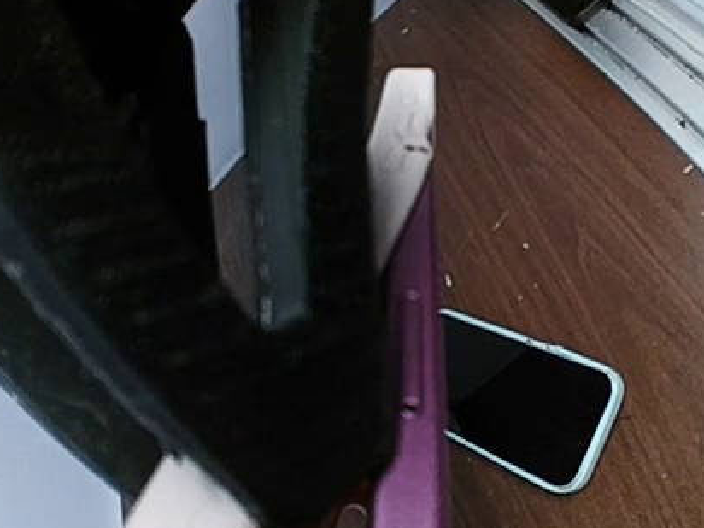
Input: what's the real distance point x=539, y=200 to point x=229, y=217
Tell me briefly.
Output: About 0.388m apart.
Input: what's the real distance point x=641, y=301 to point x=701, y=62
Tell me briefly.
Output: About 0.172m apart.
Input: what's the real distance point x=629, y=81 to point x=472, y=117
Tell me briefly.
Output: About 0.137m apart.
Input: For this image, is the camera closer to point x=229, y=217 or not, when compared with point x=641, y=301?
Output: no
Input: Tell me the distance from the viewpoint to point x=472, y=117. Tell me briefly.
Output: About 0.457m from the camera.
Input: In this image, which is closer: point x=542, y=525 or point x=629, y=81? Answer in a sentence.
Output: Pretty sure it's point x=542, y=525.
